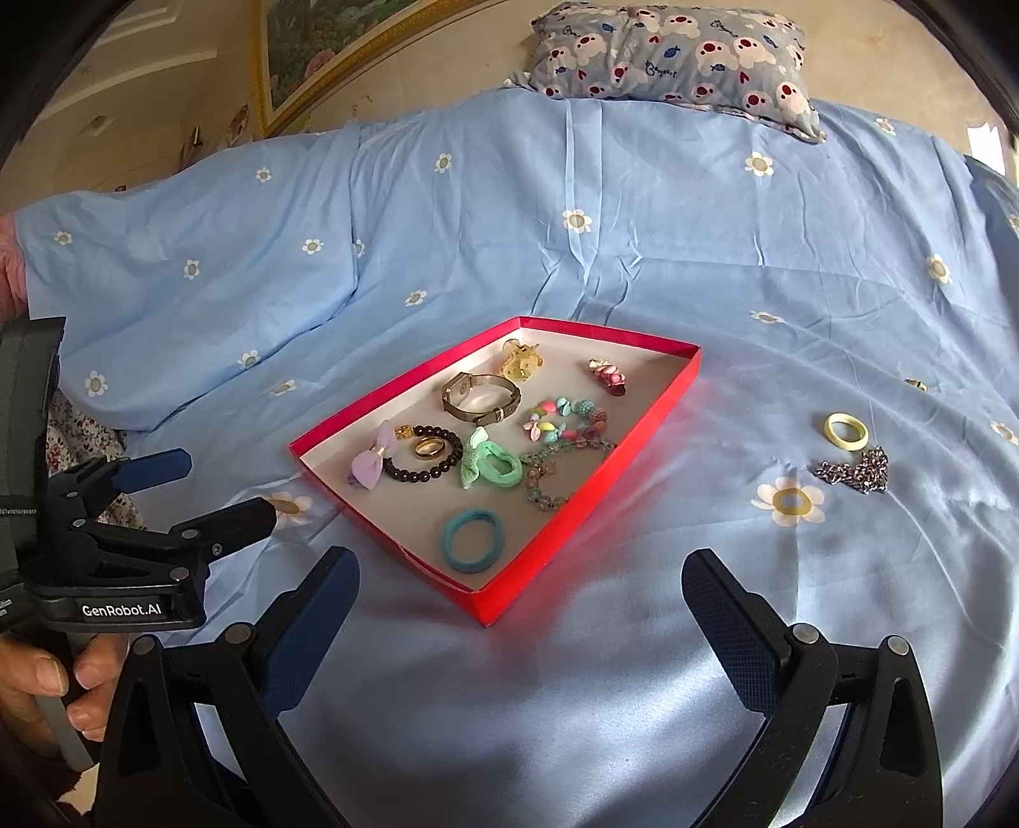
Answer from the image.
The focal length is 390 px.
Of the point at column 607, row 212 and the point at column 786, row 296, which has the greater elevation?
The point at column 607, row 212.
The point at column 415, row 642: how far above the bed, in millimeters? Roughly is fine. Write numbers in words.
Zero millimetres.
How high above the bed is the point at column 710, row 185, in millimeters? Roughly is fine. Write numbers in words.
One hundred sixty-four millimetres.
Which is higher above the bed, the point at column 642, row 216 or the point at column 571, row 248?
The point at column 642, row 216.
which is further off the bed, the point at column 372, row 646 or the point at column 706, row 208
The point at column 706, row 208.
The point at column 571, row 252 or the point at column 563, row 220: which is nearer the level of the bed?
The point at column 571, row 252.
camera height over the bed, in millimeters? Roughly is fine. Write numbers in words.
One hundred forty-four millimetres.
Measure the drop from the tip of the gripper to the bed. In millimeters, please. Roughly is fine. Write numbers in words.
Forty-four millimetres.
